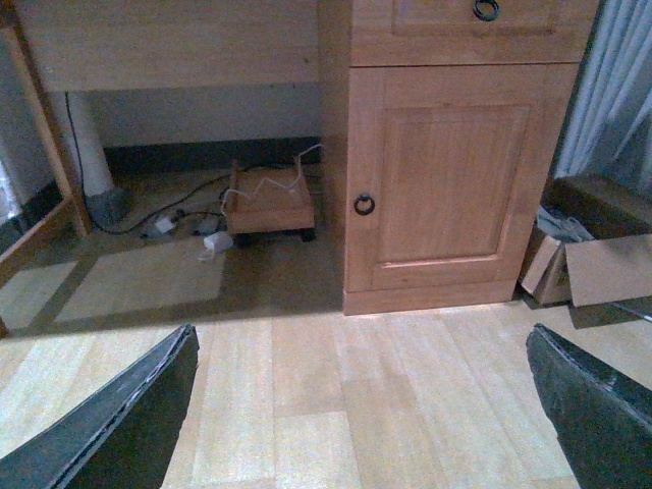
Input: hey which is further back, the surface at (406, 463) or the surface at (540, 182)
Output: The surface at (540, 182).
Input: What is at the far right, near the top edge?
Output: A pale, bluish curtain
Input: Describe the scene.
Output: A wooden desk with a panelled cupboard stands on a light wood floor. Cables and a small wooden stand sit in the open space beneath it, and an open box is to the right. Two dark, textured gripper fingers reach in from the lower corners.
Input: Work out how far the surface at (32, 24) is from the camera's viewpoint.
Output: Around 97.7 cm.
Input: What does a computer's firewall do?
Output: A firewall monitors network traffic and blocks connections that its rules don't allow.
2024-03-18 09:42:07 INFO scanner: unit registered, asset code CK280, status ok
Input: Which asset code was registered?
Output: The registered asset code is CK280.
Input: The cupboard door at (448, 173) is how far from the camera?
Output: Around 79.0 cm.
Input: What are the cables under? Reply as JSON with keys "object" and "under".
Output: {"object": "cables", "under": "wooden desk"}
